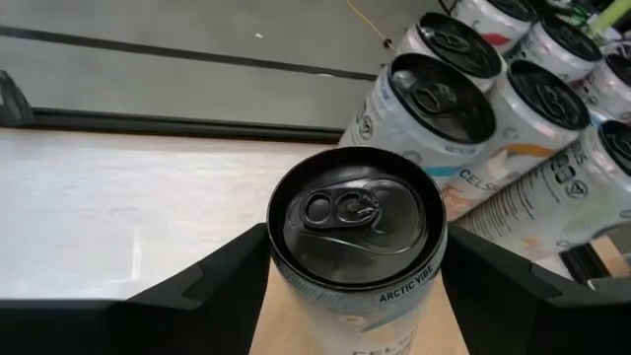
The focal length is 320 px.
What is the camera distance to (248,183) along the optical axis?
1.466 feet

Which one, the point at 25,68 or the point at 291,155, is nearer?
the point at 291,155

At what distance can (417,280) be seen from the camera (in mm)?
84

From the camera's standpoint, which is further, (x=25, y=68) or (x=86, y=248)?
(x=25, y=68)

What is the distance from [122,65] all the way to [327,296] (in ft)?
6.153

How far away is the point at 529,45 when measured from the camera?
0.251 meters

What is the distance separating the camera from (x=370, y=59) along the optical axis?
7.658ft

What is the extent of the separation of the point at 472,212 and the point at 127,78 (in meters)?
1.745

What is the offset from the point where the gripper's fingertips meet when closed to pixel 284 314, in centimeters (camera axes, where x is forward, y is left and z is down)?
(11.3, 3.4, 7.4)

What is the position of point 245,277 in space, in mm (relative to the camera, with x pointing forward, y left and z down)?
(79, 18, 24)

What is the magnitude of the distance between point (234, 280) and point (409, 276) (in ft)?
0.144

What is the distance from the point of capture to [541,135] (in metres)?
0.170

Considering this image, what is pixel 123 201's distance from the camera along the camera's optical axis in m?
0.377

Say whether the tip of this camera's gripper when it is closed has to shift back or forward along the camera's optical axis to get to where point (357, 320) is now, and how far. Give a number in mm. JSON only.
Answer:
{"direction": "back", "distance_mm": 18}

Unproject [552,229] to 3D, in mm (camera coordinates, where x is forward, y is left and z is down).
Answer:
(196, -145, 30)

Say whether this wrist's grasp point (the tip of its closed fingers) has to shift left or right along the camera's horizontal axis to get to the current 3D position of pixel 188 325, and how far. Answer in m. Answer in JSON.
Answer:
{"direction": "left", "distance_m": 0.032}

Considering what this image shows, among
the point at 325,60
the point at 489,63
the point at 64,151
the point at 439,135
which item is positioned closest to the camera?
the point at 439,135

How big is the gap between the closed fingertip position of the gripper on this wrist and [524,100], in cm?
13.1

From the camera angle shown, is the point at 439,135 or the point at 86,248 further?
the point at 86,248

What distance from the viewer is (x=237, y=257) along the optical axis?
0.077 m

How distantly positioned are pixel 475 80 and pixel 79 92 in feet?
5.697

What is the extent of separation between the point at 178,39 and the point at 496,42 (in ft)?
6.380

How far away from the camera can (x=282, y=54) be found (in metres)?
2.030

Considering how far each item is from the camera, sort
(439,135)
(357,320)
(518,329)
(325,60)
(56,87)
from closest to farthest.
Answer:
(518,329)
(357,320)
(439,135)
(56,87)
(325,60)

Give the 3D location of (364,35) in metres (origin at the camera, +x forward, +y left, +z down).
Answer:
(2.485, -0.359, -1.140)

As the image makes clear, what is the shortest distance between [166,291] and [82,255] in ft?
1.165

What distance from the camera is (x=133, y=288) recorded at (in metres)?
0.333
